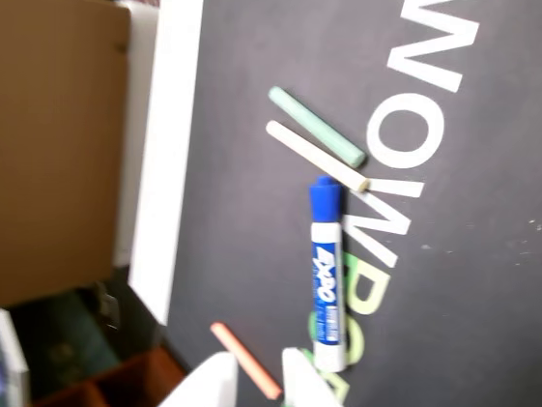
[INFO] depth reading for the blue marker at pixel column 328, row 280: 20.3 cm
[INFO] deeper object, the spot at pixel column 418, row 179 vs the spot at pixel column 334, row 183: the spot at pixel column 334, row 183
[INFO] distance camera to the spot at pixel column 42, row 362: 192.1 cm
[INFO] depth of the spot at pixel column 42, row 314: 218.6 cm
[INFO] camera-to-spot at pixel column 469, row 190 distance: 16.2 cm
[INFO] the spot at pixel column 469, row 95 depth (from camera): 15.8 cm
